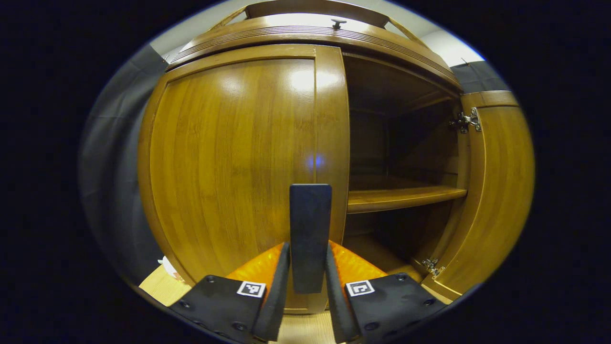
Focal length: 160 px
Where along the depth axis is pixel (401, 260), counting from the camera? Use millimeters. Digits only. 330
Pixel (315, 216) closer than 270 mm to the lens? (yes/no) yes
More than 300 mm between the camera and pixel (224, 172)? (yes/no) no
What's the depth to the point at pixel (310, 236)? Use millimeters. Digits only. 116
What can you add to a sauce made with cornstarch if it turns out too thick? A little water or stock
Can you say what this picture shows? A gripper is in front of a brown wooden cabinet with its left door closed and its right door open, showing a shelf inside.
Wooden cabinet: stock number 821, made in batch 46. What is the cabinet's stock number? 821
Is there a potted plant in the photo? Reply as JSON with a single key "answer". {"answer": "no"}
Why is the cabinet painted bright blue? The cabinet isn't blue; it has a brown wood finish.
